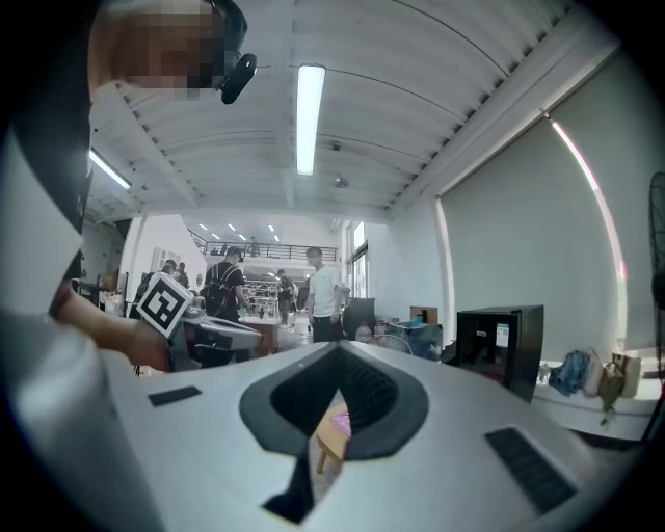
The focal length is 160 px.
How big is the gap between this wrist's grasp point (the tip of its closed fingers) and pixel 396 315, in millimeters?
2979

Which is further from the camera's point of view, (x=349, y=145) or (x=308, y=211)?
(x=308, y=211)

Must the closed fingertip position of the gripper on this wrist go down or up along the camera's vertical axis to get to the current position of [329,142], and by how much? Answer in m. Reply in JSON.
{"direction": "up", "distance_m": 1.509}

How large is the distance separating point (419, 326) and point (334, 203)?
97.76 inches

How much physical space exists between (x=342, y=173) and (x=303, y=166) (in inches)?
30.37

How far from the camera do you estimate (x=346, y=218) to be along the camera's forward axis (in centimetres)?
299.1

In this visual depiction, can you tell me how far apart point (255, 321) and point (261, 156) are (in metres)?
2.301

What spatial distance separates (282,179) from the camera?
2243 millimetres

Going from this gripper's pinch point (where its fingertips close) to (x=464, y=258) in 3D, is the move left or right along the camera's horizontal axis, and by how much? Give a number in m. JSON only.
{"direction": "right", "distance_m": 1.547}

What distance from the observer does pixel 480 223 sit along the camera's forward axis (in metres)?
1.405

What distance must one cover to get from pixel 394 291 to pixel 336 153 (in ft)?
8.215

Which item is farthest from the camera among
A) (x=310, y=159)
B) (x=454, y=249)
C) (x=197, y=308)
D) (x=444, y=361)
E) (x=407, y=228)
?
(x=407, y=228)

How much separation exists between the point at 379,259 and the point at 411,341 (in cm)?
232.9

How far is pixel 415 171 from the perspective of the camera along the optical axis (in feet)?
6.672

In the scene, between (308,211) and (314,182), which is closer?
(314,182)

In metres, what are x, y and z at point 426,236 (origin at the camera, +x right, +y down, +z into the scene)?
(1.282, -0.401, 2.111)

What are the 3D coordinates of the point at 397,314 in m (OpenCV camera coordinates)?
(1.069, 0.923, 2.699)

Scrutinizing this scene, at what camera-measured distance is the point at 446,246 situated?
188.2cm

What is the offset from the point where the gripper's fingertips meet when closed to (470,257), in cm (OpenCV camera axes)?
(156.4, -13.2, 144.0)

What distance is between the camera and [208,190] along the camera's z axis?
2262 millimetres

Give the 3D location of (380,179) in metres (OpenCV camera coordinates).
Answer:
(0.661, -1.334, 2.261)

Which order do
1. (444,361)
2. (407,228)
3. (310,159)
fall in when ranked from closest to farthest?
(444,361) → (310,159) → (407,228)

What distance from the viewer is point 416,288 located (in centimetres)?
226.9

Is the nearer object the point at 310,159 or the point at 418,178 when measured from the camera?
the point at 310,159

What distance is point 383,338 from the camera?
6.551 feet

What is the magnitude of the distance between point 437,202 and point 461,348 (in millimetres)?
2109

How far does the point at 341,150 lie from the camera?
1.732 meters
